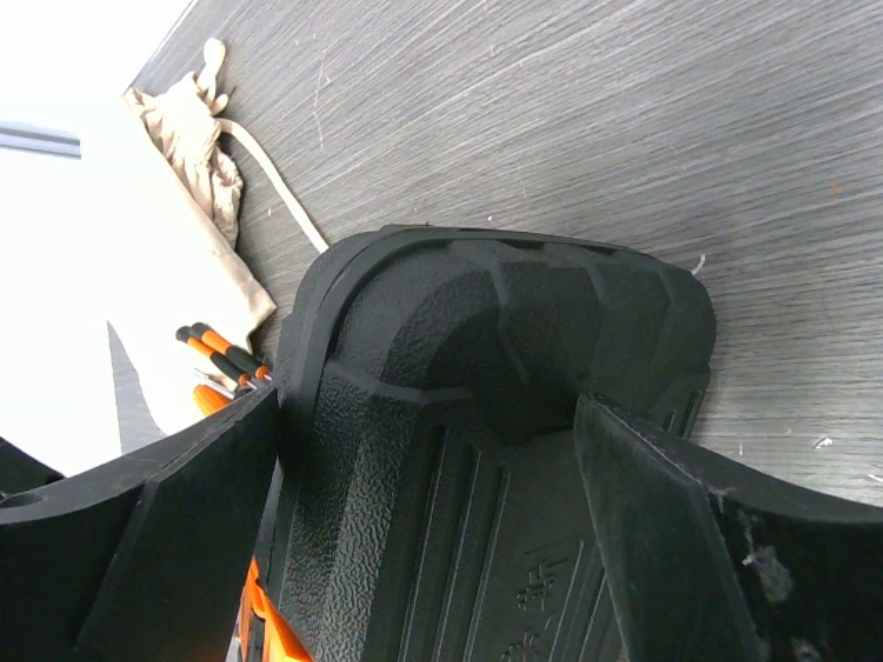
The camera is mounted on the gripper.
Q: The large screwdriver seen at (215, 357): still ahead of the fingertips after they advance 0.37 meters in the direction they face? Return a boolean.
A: False
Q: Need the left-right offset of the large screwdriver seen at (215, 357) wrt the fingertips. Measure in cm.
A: Left: 18.1 centimeters.
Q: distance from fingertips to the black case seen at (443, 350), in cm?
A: 3.9 centimeters.
